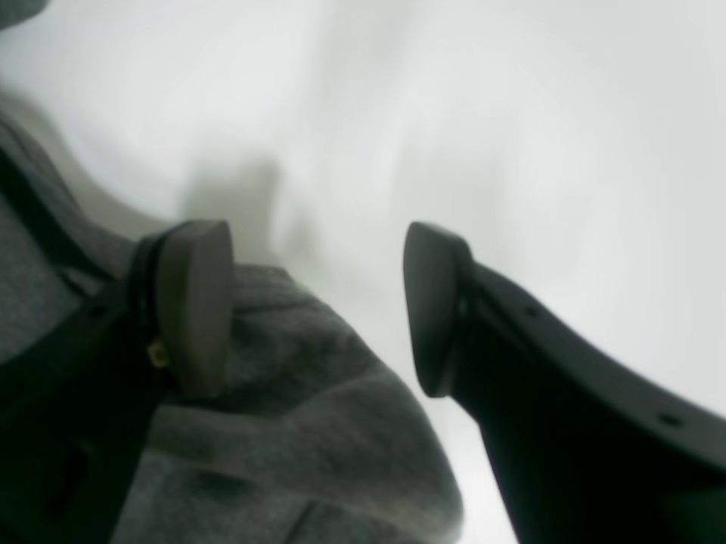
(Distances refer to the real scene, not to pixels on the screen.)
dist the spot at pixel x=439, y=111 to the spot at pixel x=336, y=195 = 6cm
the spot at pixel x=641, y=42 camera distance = 21cm
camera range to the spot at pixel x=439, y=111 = 18cm
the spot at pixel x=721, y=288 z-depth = 21cm
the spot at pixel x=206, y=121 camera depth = 16cm
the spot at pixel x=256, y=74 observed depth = 17cm
